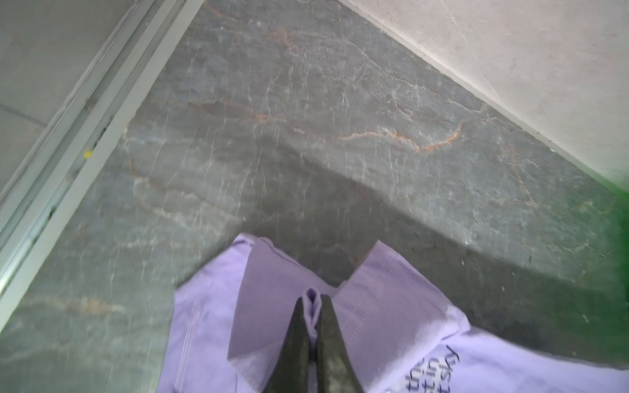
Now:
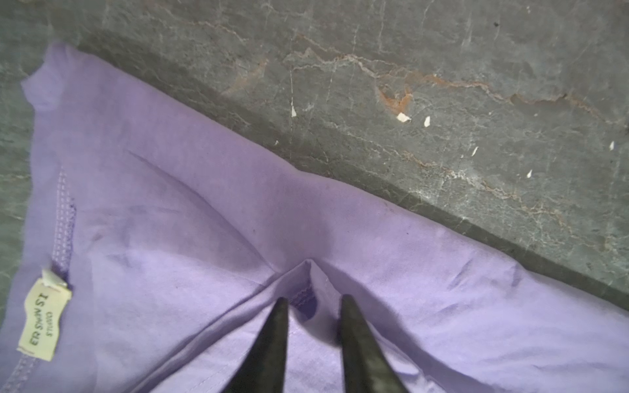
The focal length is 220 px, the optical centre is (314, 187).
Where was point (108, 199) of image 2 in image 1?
[227, 342]
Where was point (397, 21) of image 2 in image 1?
[354, 221]
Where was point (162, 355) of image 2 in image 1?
out of view
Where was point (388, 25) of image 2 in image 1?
[351, 224]
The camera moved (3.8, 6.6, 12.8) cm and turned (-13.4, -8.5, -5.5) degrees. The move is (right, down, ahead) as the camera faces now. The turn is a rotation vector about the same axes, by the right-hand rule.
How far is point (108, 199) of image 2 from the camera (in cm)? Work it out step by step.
In image 1: (227, 342)
Lens distortion: small, but non-square pixels can throw off triangulation
Estimated depth ≈ 9.9 cm
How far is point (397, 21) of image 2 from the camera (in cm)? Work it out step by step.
In image 1: (354, 221)
Lens distortion: small, but non-square pixels can throw off triangulation
Estimated depth ≈ 11.6 cm
